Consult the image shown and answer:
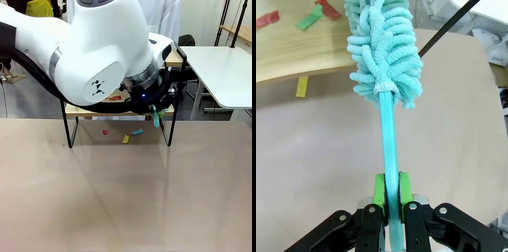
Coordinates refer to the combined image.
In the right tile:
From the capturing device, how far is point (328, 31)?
0.814ft

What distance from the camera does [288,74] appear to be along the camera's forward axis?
222 mm

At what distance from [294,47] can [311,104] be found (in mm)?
168

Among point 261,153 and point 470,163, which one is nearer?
point 261,153

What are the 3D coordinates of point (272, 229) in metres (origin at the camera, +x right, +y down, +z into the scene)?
(-0.232, 0.218, 0.313)

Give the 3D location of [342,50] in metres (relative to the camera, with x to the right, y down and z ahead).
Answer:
(-0.055, -0.105, 0.249)

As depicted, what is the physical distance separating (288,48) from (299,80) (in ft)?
0.534

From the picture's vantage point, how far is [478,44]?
56.4 cm

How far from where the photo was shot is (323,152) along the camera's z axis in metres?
0.374

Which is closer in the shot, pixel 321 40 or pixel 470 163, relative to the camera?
pixel 321 40

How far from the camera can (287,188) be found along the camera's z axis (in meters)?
0.340

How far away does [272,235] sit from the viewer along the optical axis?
1.016 feet

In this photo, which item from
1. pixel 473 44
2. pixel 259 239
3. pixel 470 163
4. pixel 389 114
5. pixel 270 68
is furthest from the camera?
pixel 473 44

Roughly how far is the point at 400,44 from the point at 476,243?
0.136 metres

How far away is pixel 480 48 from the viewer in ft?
1.849

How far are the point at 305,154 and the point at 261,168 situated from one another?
101mm

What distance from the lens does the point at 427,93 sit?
0.465 meters
